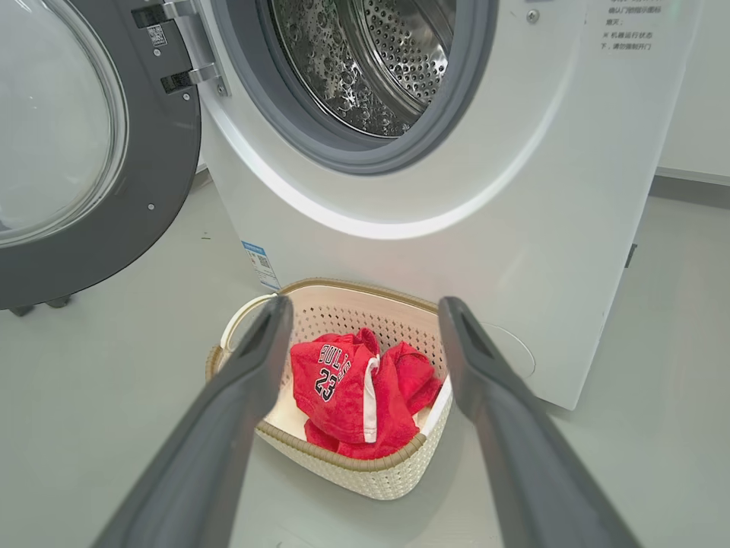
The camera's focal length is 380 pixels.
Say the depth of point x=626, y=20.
20.9 cm
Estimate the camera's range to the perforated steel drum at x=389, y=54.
63.6 cm
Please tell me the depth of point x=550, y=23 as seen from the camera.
24.0 cm
